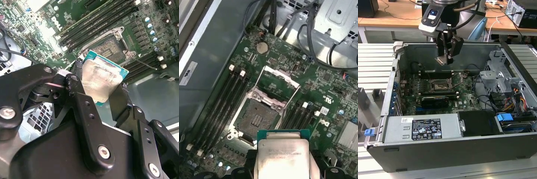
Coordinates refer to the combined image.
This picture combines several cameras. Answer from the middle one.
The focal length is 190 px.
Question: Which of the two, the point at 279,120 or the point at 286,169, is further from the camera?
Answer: Looks like the point at 279,120.

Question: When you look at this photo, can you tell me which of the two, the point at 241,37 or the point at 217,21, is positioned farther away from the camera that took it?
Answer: It would be the point at 241,37.

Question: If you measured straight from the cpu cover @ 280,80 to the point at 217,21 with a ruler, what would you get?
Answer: Roughly 15.2 cm.

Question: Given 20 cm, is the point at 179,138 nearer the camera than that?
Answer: no

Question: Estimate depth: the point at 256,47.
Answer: Its depth is about 32.0 cm.

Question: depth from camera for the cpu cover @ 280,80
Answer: Somewhere near 31.9 cm.

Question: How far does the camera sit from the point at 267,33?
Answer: That's 32.1 cm.

